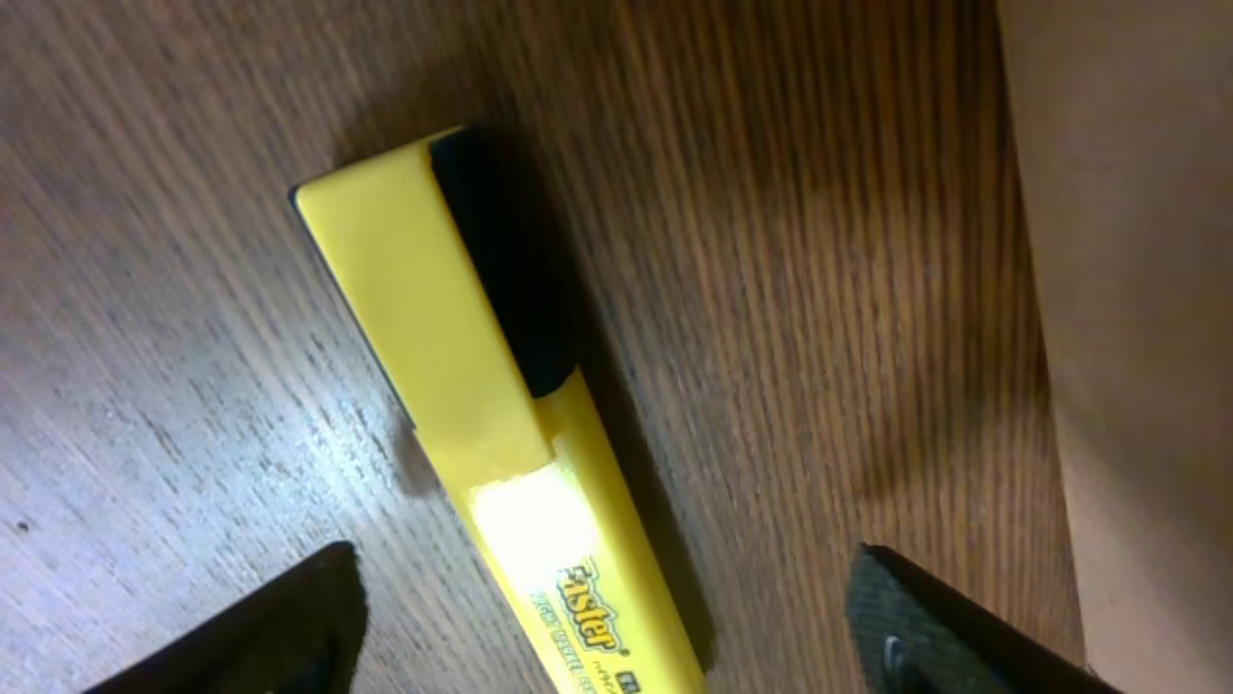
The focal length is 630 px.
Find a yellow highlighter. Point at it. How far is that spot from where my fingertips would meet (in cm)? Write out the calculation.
Where the fingertips would meet: pixel (609, 574), depth ≈ 9.5 cm
Yellow highlighter: pixel (413, 220), depth ≈ 6.7 cm
Forward = object depth − fingertip depth = 6.7 − 9.5 = -2.8 cm
Right of the fingertips ≈ -2.1 cm
Down from the fingertips ≈ -4.8 cm
Straight-line distance = √(forward² + right² + down²) = √((-2.8)² + (-2.1)² + (-4.8)²) = 5.9 cm
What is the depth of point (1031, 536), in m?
0.110
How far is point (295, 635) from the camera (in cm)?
7.4
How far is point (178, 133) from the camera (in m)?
0.080
